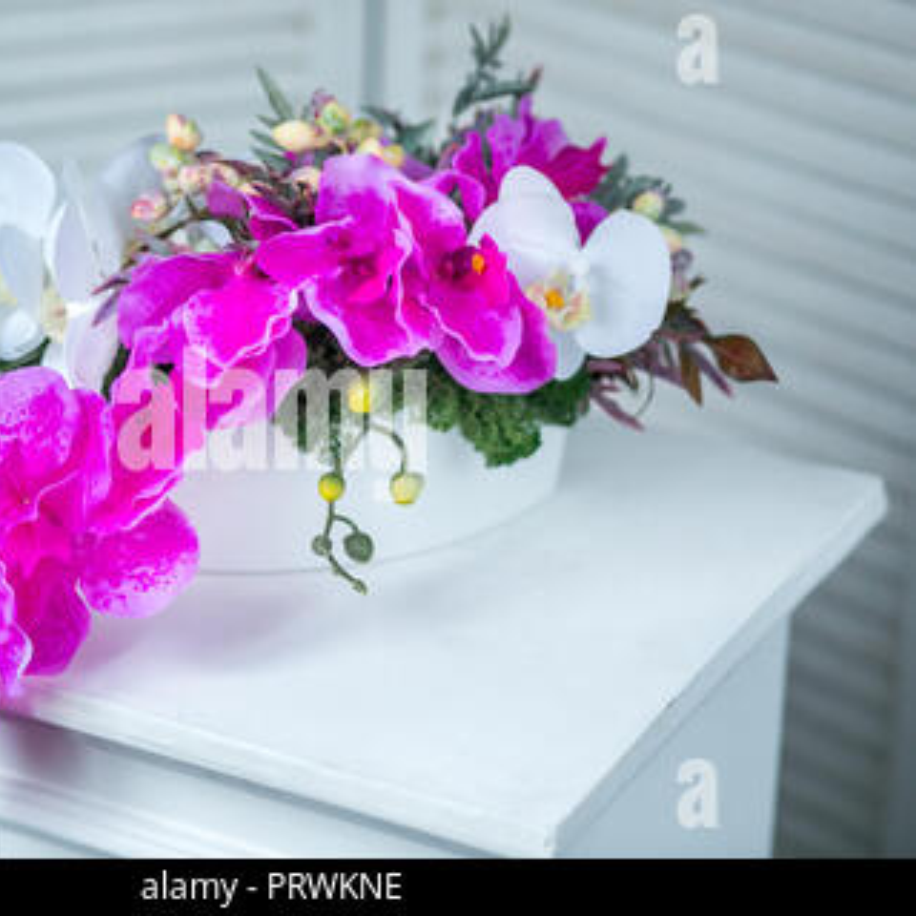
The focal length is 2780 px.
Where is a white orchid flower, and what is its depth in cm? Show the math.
Location: (50, 247)
Opposite edges: (24, 147), (75, 385)
Size in the image = sqrt((75 - 24)^2 + (385 - 147)^2) = 243 px
True size ≈ 11.0 cm
Depth = focal length * true size / size in the image = 2780 * 11.0 / 243 = 125.8 cm
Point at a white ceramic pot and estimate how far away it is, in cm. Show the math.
Location: (299, 510)
Opposite edges: (187, 510), (556, 482)
Size in the image = sqrt((556 - 187)^2 + (510 - 482)^2) = 370 px
True size ≈ 17.4 cm
Depth = focal length * true size / size in the image = 2780 * 17.4 / 370 = 130.7 cm
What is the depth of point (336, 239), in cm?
119.9
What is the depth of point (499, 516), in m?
1.362
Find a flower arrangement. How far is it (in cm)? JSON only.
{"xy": [236, 350], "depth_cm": 118.5}
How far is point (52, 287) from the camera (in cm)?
125.7
